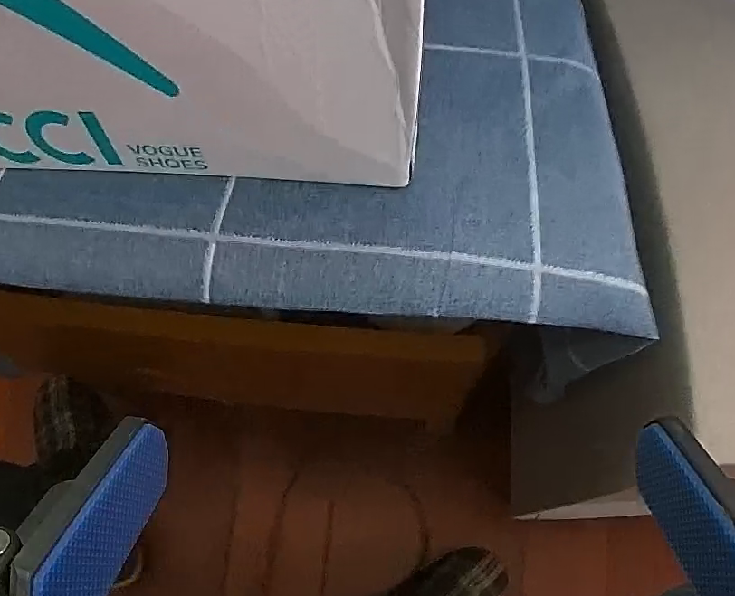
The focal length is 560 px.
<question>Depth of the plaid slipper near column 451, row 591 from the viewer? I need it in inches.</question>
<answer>Its depth is about 21.1 in.</answer>
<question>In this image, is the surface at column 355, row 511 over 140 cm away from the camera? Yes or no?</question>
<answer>No</answer>
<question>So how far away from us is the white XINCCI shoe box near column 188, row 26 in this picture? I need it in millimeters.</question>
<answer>It's roughly 155 mm from the lens.</answer>
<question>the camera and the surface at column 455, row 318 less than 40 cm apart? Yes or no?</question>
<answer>Yes</answer>
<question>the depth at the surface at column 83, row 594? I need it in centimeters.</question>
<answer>I'd estimate 7.2 cm.</answer>
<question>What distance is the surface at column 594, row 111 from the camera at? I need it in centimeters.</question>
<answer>Looks like 25.2 cm.</answer>
